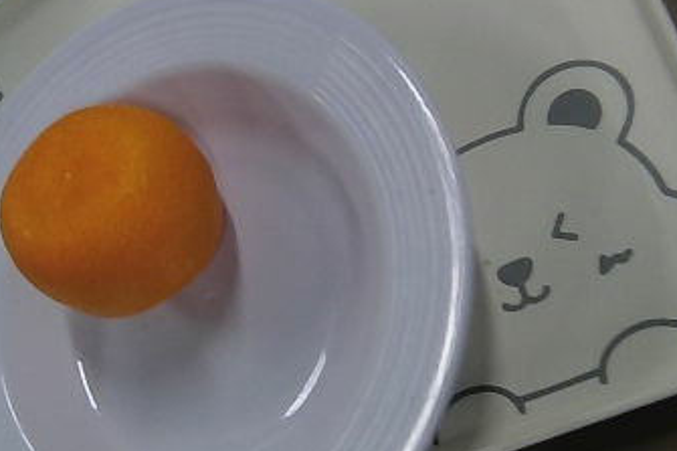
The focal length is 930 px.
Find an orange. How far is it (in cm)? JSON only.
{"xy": [112, 201], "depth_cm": 28.5}
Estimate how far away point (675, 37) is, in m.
0.263
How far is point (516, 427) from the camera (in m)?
0.275
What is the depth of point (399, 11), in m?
0.322
